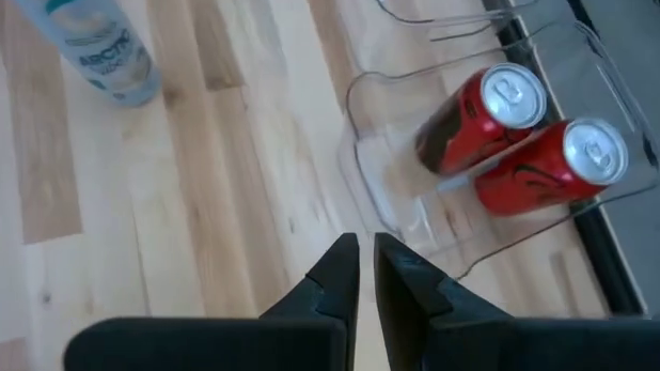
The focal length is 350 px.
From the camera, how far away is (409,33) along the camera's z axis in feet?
1.374

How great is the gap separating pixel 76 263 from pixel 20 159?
0.111m

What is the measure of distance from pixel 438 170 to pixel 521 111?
0.110m

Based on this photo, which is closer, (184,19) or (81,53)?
(81,53)

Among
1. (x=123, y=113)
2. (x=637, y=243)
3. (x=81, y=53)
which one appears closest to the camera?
(x=81, y=53)

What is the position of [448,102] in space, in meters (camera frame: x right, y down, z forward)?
(0.104, -0.073, 0.305)

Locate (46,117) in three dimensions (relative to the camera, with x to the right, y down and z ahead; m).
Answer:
(-0.270, -0.065, 0.331)

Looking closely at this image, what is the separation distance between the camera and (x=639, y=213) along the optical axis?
1.244 ft

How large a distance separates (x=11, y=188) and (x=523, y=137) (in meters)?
0.439

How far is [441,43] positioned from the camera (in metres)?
0.422

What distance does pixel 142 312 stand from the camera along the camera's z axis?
300 millimetres

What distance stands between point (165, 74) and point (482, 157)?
1.057 ft

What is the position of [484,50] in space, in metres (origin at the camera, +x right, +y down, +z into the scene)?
(0.192, -0.167, 0.428)

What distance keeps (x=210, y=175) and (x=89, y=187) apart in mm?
109

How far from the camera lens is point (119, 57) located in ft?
0.914

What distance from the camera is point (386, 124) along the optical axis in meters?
0.382

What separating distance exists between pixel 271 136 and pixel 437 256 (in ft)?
0.686

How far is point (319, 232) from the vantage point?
34.1 centimetres

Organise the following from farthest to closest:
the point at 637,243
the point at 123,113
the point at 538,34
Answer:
the point at 538,34 → the point at 637,243 → the point at 123,113

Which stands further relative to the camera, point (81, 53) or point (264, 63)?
point (264, 63)

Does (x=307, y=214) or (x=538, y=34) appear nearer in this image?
(x=307, y=214)

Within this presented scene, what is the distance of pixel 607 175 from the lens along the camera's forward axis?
0.255 m

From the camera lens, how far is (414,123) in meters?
0.388
